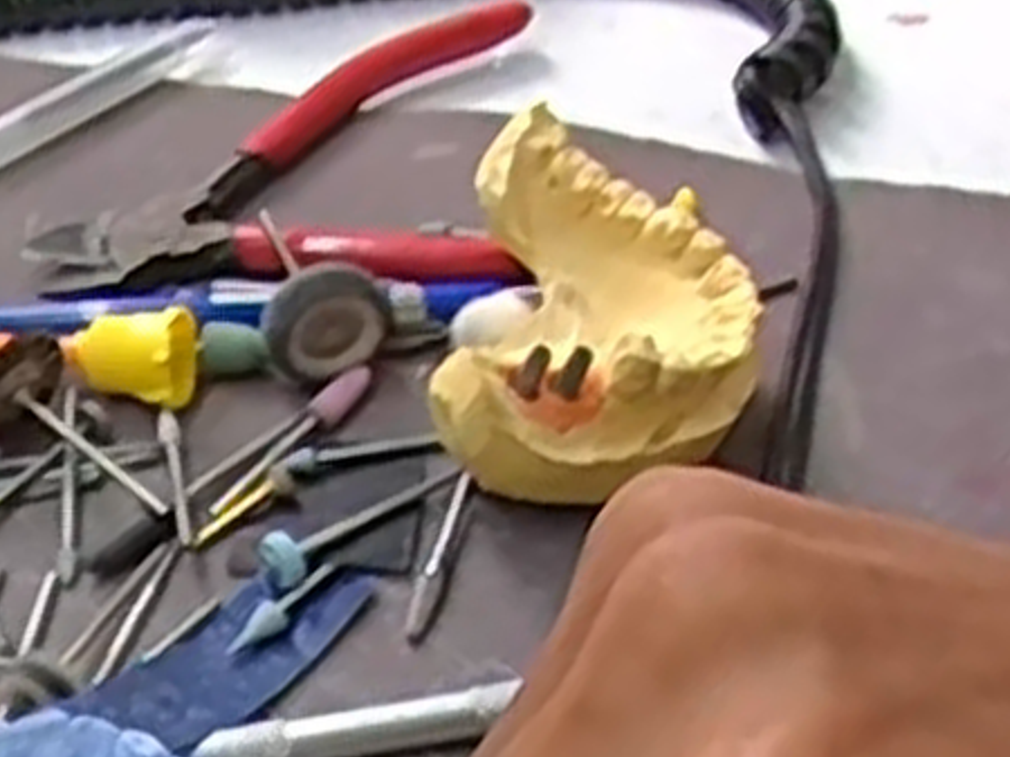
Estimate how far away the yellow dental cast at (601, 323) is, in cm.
31.4
